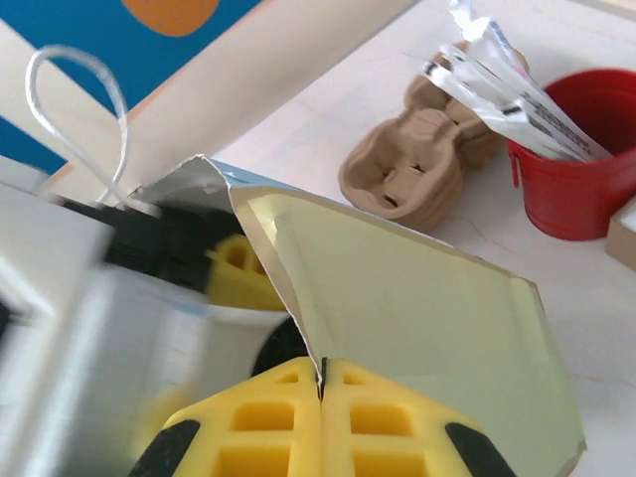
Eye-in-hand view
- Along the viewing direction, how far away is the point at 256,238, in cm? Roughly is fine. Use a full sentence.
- The depth of the point at 256,238 is 10 cm.
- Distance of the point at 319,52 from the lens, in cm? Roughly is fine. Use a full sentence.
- The z-distance from the camera to the point at 319,52 is 75 cm.
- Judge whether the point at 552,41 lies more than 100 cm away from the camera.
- No
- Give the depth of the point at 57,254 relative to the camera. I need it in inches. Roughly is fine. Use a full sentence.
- The depth of the point at 57,254 is 3 in.
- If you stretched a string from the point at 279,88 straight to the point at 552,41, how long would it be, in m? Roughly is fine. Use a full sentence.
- The point at 279,88 and the point at 552,41 are 0.47 m apart.
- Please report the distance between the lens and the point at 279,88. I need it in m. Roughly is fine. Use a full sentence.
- Relative to the camera, the point at 279,88 sits at a depth of 0.77 m.
